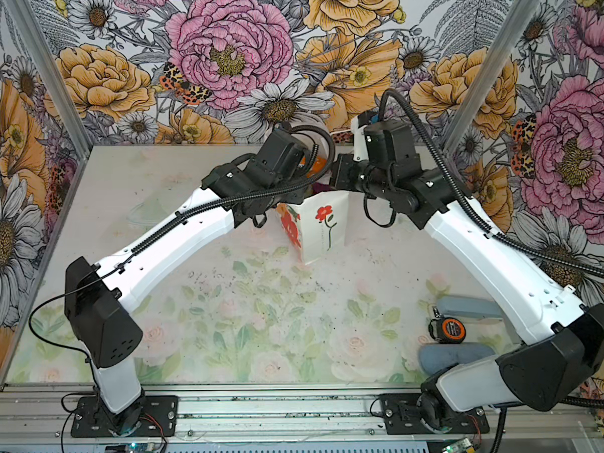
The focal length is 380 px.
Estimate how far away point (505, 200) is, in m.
1.012
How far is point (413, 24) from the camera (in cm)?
96.8
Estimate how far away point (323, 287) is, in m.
0.932
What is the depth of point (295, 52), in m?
1.018
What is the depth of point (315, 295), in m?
0.920
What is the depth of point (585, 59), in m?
0.773
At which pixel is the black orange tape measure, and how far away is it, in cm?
(448, 330), 83.4 cm
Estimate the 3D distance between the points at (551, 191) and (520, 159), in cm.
12.7
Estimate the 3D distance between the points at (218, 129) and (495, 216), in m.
0.839
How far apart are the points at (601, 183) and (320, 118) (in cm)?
68.2
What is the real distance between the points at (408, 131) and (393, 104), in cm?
65.5
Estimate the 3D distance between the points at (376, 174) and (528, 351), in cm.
29.7
